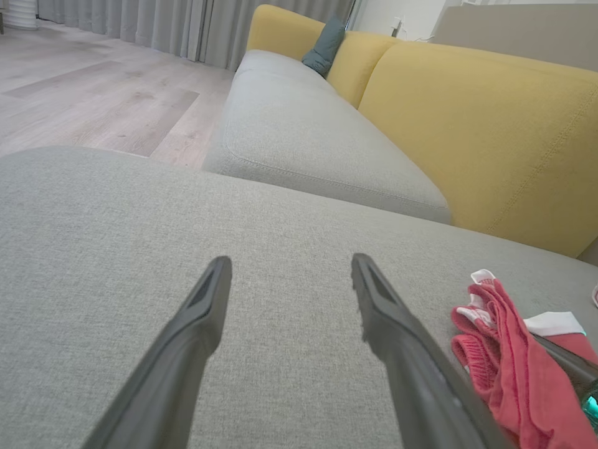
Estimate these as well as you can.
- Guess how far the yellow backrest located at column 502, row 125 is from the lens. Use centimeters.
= 68.6
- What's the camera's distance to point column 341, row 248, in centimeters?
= 31.9
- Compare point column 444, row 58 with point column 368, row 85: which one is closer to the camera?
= point column 444, row 58
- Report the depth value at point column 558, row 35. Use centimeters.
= 94.8
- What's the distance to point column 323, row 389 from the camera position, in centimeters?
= 18.6
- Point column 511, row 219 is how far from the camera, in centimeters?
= 65.9
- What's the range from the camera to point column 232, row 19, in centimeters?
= 315.3
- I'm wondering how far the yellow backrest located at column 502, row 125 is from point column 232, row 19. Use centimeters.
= 330.5
